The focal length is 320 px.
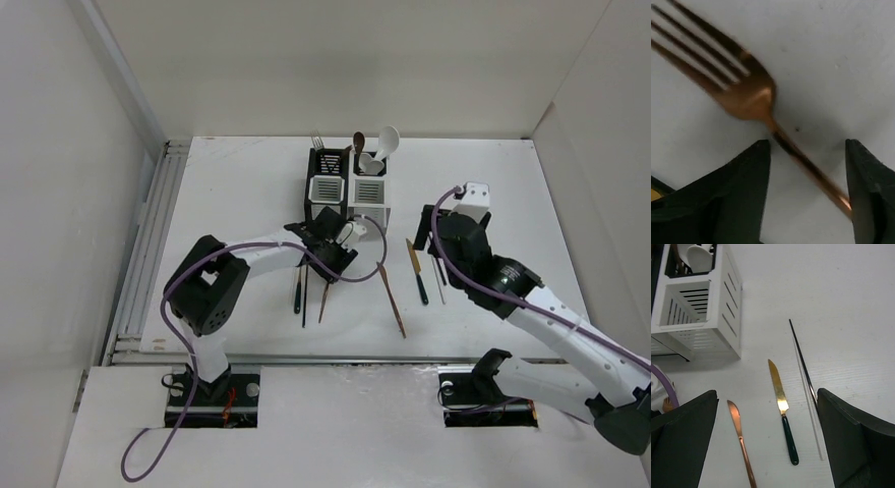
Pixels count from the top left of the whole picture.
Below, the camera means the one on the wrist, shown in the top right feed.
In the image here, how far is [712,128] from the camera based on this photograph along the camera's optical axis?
5.97 inches

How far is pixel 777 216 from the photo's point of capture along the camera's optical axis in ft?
0.564

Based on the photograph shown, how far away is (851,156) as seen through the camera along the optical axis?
0.373 ft

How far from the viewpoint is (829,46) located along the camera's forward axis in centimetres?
13.1

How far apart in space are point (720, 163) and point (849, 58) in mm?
80

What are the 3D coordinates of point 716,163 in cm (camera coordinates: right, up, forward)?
(-2.7, -2.0, 16.0)

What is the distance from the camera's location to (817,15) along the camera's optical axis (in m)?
0.126

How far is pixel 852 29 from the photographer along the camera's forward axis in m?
0.127

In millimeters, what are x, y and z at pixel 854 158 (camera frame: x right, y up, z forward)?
(30, -13, 114)

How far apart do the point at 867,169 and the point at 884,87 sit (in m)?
0.052

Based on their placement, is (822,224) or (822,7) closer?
(822,7)

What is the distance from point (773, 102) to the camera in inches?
5.67

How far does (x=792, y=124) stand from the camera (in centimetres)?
14.8

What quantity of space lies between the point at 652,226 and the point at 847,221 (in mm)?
142

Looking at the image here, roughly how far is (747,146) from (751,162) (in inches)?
1.64

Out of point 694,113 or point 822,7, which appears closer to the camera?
point 822,7
